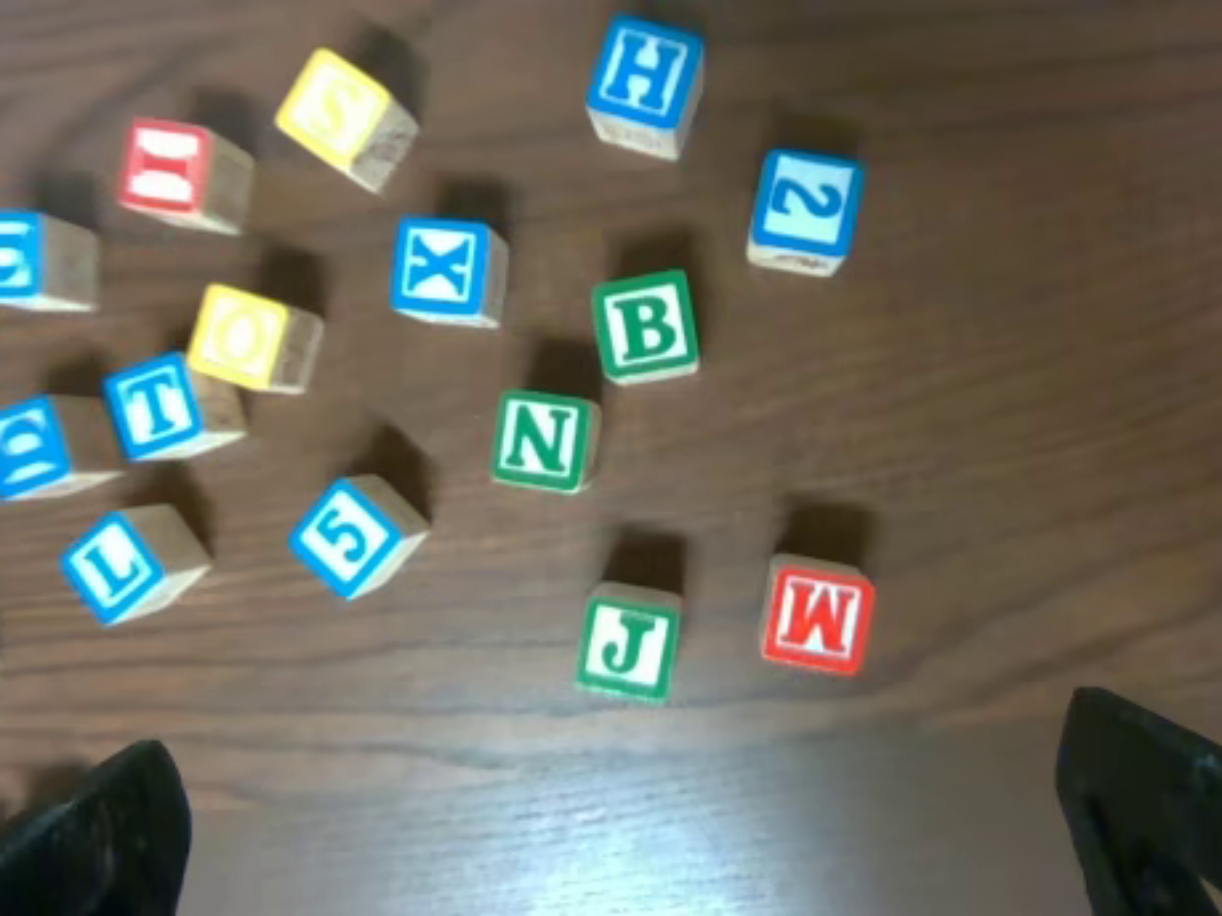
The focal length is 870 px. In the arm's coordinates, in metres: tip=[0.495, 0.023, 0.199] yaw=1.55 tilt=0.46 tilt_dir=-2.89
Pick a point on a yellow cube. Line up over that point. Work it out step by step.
Yellow cube: at (256, 334)
Where the gripper would land: (675, 581)
Offset right in the picture ~ -0.139 m
Offset up in the picture ~ 0.083 m
Picture right, in the arm's axes = (cos(yaw), sin(yaw)) = (cos(1.55), sin(1.55)) = (0.021, 1.000)
Picture up, in the arm's axes = (-sin(yaw), cos(yaw)) = (-1.000, 0.021)
Move = offset right * picture right + offset up * picture up = -0.139 * (0.021, 1.000) + 0.083 * (-1.000, 0.021) = (-0.086, -0.137) m
Goal = tip + move = (0.495, 0.023) + (-0.086, -0.137) = (0.409, -0.114) m
Distance to move = sqrt((-0.086)**2 + (-0.137)**2) = 0.162 m
Lined up before the move (within 0.02 m)? 0.162 >= 0.02, so no
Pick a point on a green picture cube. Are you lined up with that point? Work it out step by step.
Green picture cube: at (645, 315)
Where the gripper would land: (675, 581)
Offset right in the picture ~ -0.009 m
Offset up in the picture ~ 0.087 m
Picture right, in the arm's axes = (cos(yaw), sin(yaw)) = (cos(1.55), sin(1.55)) = (0.021, 1.000)
Picture up, in the arm's axes = (-sin(yaw), cos(yaw)) = (-1.000, 0.021)
Move = offset right * picture right + offset up * picture up = -0.009 * (0.021, 1.000) + 0.087 * (-1.000, 0.021) = (-0.087, -0.007) m
Goal = tip + move = (0.495, 0.023) + (-0.087, -0.007) = (0.408, 0.016) m
Distance to move = sqrt((-0.087)**2 + (-0.007)**2) = 0.087 m
Lined up (within 0.02 m)? 0.087 >= 0.02, so no
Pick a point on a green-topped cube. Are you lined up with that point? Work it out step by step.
Green-topped cube: at (544, 427)
Where the gripper would land: (675, 581)
Offset right in the picture ~ -0.041 m
Offset up in the picture ~ 0.052 m
Picture right, in the arm's axes = (cos(yaw), sin(yaw)) = (cos(1.55), sin(1.55)) = (0.021, 1.000)
Picture up, in the arm's axes = (-sin(yaw), cos(yaw)) = (-1.000, 0.021)
Move = offset right * picture right + offset up * picture up = -0.041 * (0.021, 1.000) + 0.052 * (-1.000, 0.021) = (-0.053, -0.040) m
Goal = tip + move = (0.495, 0.023) + (-0.053, -0.040) = (0.442, -0.017) m
Distance to move = sqrt((-0.053)**2 + (-0.040)**2) = 0.066 m
Lined up (within 0.02 m)? 0.066 >= 0.02, so no
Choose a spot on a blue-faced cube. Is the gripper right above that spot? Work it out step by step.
Blue-faced cube: at (645, 83)
Where the gripper would land: (675, 581)
Offset right in the picture ~ -0.009 m
Offset up in the picture ~ 0.159 m
Picture right, in the arm's axes = (cos(yaw), sin(yaw)) = (cos(1.55), sin(1.55)) = (0.021, 1.000)
Picture up, in the arm's axes = (-sin(yaw), cos(yaw)) = (-1.000, 0.021)
Move = offset right * picture right + offset up * picture up = -0.009 * (0.021, 1.000) + 0.159 * (-1.000, 0.021) = (-0.159, -0.006) m
Goal = tip + move = (0.495, 0.023) + (-0.159, -0.006) = (0.336, 0.017) m
Distance to move = sqrt((-0.159)**2 + (-0.006)**2) = 0.159 m
Lined up (within 0.02 m)? 0.159 >= 0.02, so no
